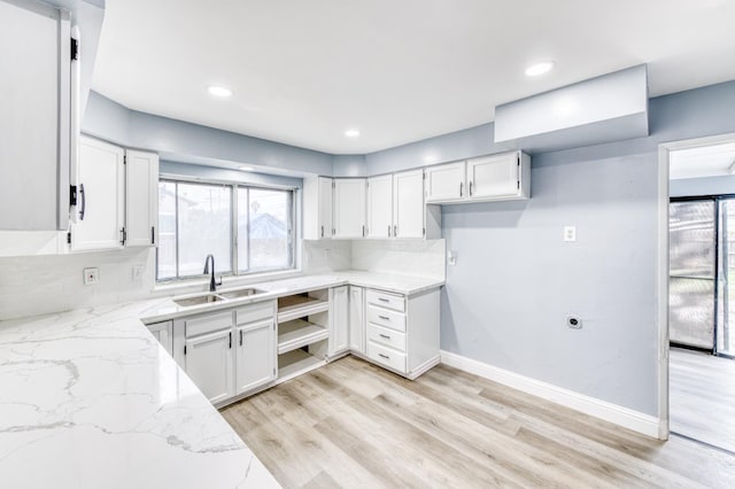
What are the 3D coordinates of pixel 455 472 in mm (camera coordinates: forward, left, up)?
(1936, -536, -1390)

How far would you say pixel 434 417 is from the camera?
2.49 m

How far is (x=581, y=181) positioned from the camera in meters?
2.54

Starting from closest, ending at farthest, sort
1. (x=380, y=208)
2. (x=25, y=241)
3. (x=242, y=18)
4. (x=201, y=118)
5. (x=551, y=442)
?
(x=242, y=18) < (x=25, y=241) < (x=551, y=442) < (x=201, y=118) < (x=380, y=208)

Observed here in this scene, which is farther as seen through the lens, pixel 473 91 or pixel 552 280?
pixel 552 280

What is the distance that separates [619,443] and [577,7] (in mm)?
2652

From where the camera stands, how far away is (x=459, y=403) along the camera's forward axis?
8.82 ft

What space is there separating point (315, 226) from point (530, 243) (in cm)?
229

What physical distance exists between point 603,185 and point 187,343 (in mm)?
3359

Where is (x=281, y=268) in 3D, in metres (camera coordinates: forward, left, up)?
(3.91, 1.05, -0.29)

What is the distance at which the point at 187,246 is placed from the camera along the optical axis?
10.3 ft

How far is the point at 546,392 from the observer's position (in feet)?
9.02

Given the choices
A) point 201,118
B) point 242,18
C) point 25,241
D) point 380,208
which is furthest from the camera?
point 380,208

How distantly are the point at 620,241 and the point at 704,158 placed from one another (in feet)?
5.66

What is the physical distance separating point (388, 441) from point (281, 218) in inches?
106

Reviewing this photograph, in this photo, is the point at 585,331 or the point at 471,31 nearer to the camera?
the point at 471,31

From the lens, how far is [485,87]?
2.11 m

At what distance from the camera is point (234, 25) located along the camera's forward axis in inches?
57.9

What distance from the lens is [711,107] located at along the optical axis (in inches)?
80.2

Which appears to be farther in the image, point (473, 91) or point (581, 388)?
point (581, 388)

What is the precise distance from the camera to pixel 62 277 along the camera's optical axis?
2252 mm

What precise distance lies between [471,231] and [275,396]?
243 centimetres

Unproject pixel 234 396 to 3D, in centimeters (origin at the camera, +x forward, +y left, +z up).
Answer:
(263, 110, -126)
